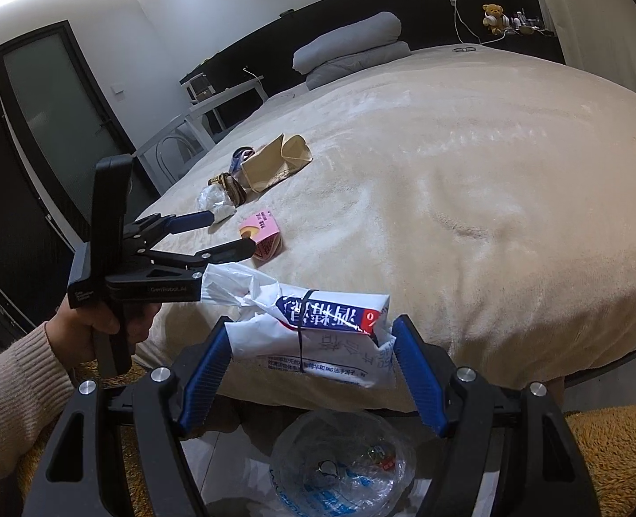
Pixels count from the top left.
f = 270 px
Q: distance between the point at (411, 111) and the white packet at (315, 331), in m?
Approximately 0.443m.
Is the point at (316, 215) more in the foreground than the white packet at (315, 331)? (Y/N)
N
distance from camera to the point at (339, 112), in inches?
The depth is 21.0in.
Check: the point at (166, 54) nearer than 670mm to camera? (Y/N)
N
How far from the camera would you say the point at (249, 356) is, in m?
About 0.104m.
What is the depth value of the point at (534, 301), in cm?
14.1cm, roughly.
